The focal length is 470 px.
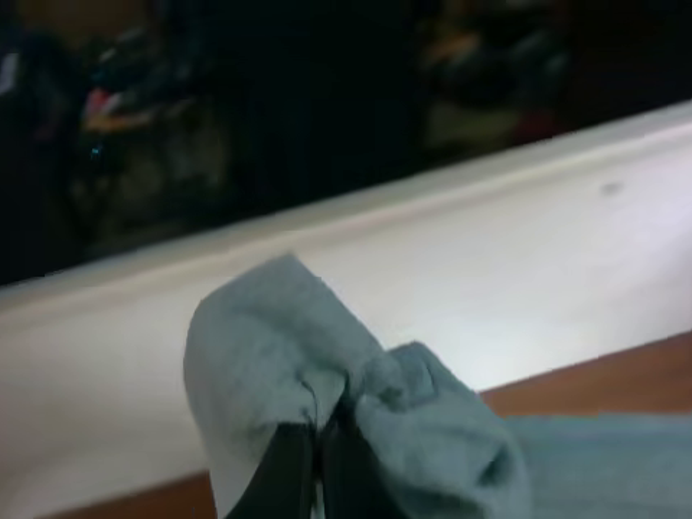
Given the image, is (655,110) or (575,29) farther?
(655,110)

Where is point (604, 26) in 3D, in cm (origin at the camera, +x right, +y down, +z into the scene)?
(29.7, -26.7, 54.8)

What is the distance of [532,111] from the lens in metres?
0.581

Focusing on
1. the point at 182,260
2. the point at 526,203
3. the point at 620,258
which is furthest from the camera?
the point at 620,258

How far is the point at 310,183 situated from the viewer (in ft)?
1.877

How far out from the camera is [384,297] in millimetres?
614

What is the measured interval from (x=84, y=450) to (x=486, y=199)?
64.6 cm

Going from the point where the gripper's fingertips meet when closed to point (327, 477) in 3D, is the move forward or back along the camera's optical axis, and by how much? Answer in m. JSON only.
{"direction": "back", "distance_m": 0.031}

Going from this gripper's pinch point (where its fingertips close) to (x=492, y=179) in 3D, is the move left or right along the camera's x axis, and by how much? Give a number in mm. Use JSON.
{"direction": "right", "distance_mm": 176}

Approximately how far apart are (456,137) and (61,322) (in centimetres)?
51.8

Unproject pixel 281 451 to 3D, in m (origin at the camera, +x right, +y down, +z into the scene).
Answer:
(-0.010, 0.030, 0.071)

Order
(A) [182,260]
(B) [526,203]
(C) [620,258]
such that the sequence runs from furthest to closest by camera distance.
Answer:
(C) [620,258], (B) [526,203], (A) [182,260]

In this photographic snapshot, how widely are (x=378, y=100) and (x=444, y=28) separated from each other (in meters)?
0.103

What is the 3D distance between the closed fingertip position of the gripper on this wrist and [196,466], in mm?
726

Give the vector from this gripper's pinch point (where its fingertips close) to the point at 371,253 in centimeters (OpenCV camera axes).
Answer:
(3.6, -4.2, 47.5)

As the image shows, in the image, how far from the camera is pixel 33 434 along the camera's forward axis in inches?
23.94

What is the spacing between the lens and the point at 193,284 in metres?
0.539

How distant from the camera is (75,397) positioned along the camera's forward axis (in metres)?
0.588

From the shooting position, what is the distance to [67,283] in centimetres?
51.7

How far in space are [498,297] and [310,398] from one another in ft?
1.993

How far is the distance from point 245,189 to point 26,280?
297 mm

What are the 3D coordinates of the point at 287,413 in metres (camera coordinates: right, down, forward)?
(-0.011, 0.029, 0.088)

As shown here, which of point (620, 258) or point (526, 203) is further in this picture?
point (620, 258)

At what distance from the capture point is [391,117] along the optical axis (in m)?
0.551

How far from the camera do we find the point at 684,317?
780mm

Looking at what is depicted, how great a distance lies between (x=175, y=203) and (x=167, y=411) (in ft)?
0.969

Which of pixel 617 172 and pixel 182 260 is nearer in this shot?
pixel 182 260
